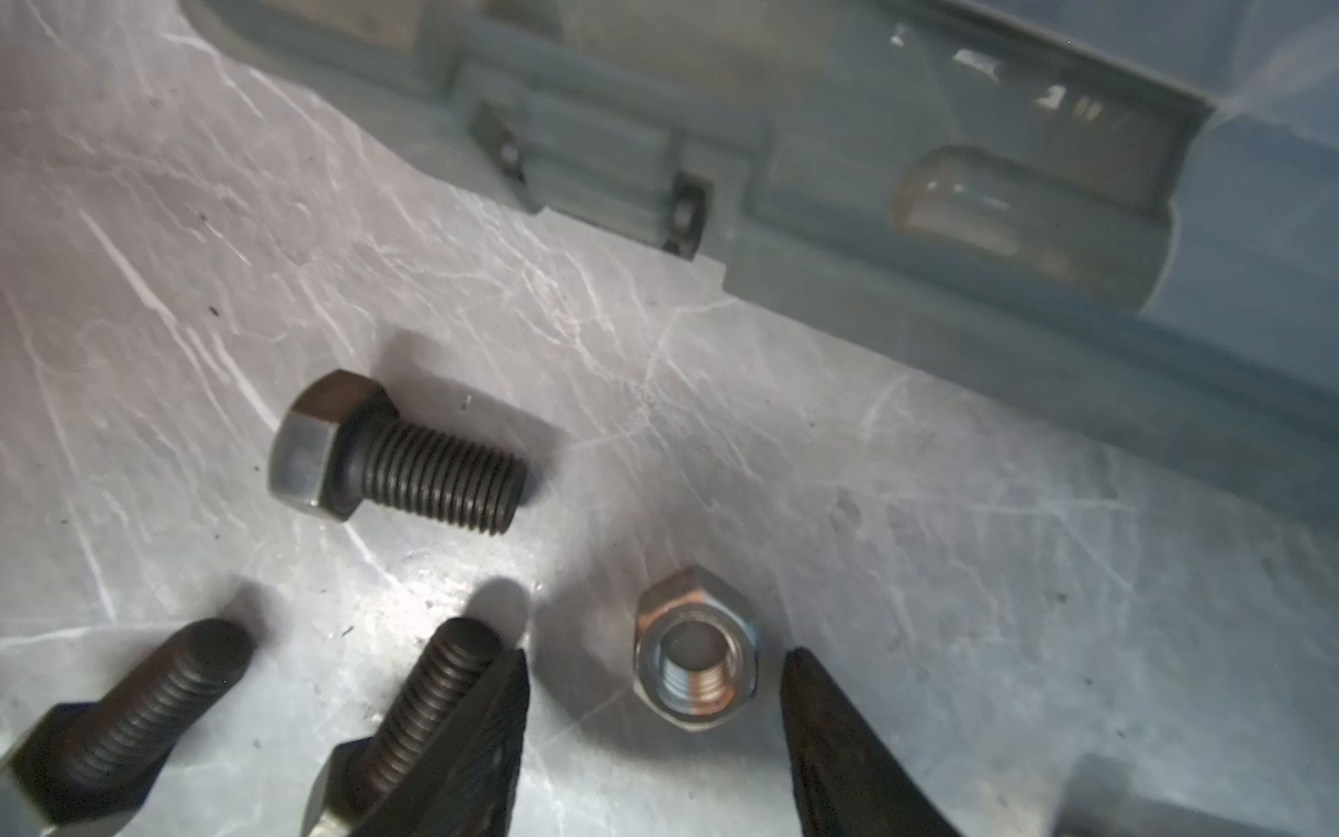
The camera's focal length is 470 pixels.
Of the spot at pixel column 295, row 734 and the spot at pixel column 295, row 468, the spot at pixel column 295, row 734 is lower.
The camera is 3.9 in above the tabletop.
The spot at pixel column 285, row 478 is 0.9 in above the tabletop.
